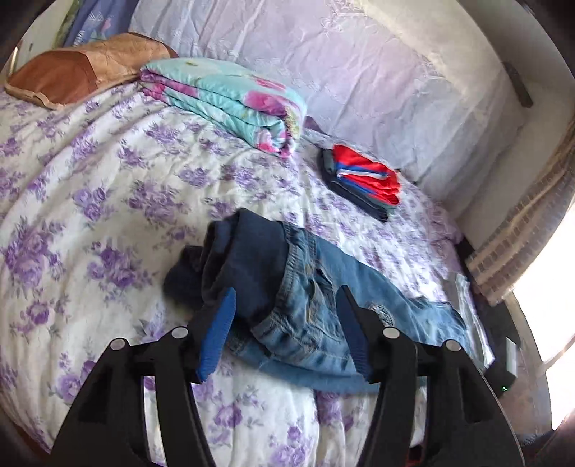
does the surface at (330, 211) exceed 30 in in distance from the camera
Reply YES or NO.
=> NO.
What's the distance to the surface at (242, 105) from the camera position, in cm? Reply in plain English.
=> The camera sees the surface at (242, 105) at a depth of 41.5 cm.
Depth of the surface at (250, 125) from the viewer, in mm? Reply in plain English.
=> The z-distance from the camera to the surface at (250, 125) is 434 mm.
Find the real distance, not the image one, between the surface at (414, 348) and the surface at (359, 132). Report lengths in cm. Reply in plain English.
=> In the real scene, the surface at (414, 348) and the surface at (359, 132) are separated by 89.8 cm, point to point.
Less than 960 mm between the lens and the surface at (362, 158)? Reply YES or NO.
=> YES.
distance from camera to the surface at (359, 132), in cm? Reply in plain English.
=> The depth of the surface at (359, 132) is 79.1 cm.
